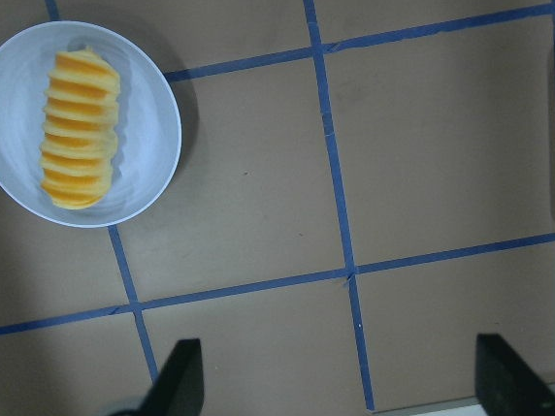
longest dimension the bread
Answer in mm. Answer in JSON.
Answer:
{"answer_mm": 157}
